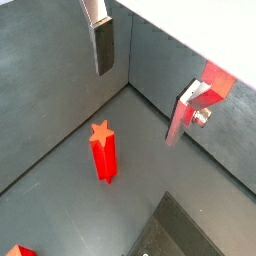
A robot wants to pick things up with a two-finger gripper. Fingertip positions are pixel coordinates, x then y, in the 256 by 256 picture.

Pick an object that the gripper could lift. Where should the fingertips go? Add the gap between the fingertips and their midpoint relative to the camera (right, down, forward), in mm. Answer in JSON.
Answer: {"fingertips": [[85, 153], [120, 142]], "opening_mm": 57, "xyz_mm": [-34, 22, 246]}

